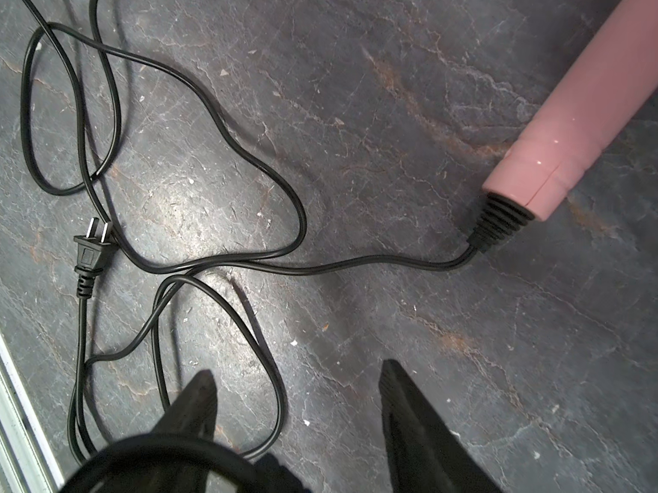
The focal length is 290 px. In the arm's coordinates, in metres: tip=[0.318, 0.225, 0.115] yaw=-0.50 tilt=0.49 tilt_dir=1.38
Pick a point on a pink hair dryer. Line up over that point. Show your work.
Pink hair dryer: pixel (630, 32)
Where the gripper would land: (318, 307)
Error right in the picture ≈ 0.146 m
Error up in the picture ≈ 0.136 m
Picture right, in the arm's axes = (cos(yaw), sin(yaw)) = (cos(-0.50), sin(-0.50)) = (0.878, -0.479)
Picture up, in the arm's axes = (-sin(yaw), cos(yaw)) = (0.479, 0.878)
Move = error right * picture right + error up * picture up = 0.146 * (0.878, -0.479) + 0.136 * (0.479, 0.878) = (0.193, 0.049) m
Goal = tip + move = (0.318, 0.225) + (0.193, 0.049) = (0.511, 0.274) m
Distance to move = sqrt(0.193^2 + 0.049^2) = 0.199 m
Already lined up (within 0.02 m)? 0.199 >= 0.02, so no
